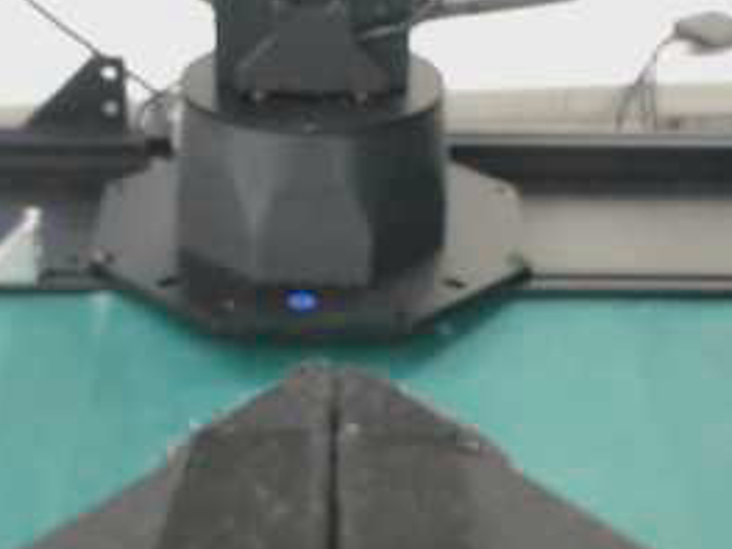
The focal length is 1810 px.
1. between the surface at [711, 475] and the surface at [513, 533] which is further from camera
The surface at [711, 475].
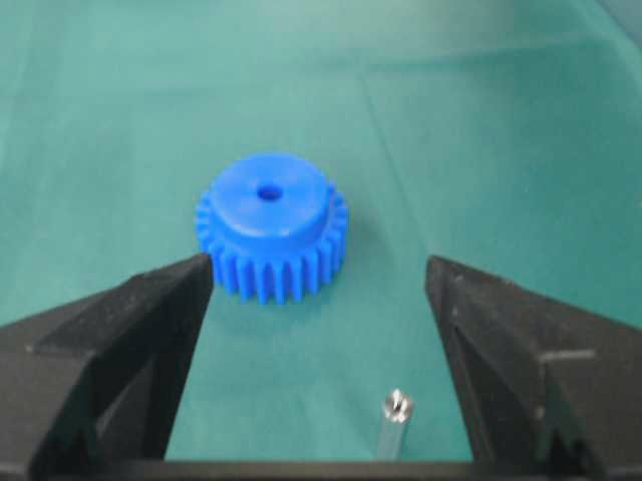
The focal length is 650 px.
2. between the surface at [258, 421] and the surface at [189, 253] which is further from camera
The surface at [189, 253].
